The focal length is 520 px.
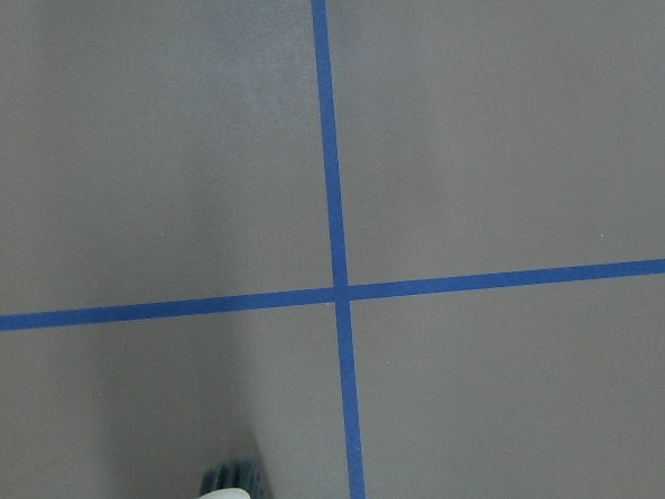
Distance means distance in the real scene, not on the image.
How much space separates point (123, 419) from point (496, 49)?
1.161 feet

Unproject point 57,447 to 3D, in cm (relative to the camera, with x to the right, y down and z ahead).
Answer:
(-17.5, 12.7, 33.5)

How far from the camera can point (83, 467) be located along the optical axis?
33.5 cm

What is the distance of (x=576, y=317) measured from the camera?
354 millimetres

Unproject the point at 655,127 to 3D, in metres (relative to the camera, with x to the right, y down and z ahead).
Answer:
(0.230, -0.087, 0.363)

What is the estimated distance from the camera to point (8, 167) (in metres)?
0.342

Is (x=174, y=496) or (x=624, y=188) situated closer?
(x=174, y=496)

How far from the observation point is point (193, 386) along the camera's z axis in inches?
13.41

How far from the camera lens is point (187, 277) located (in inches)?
13.54

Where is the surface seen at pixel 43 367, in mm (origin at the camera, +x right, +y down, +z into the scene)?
(-186, 76, 337)

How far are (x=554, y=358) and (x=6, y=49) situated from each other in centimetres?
42.3

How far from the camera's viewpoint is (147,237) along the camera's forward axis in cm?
34.4

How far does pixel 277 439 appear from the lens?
34.1cm

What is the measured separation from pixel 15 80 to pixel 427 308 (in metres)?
0.315

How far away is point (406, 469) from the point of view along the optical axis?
1.130 ft

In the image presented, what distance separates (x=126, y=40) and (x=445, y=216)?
24.7cm

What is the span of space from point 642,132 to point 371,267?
215 millimetres

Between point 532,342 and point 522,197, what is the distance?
0.326ft

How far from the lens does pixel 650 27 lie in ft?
1.202
